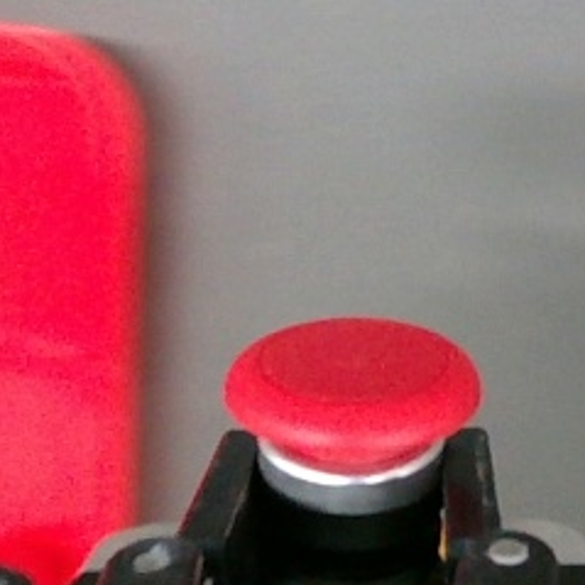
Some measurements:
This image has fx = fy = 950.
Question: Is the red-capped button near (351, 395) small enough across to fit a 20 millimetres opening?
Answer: no

